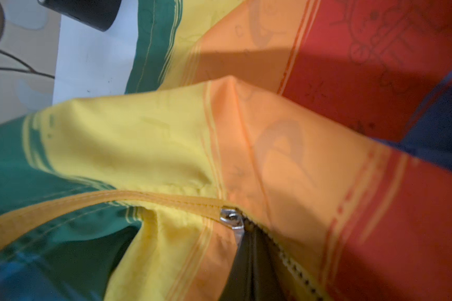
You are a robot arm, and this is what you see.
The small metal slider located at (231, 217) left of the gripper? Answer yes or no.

yes

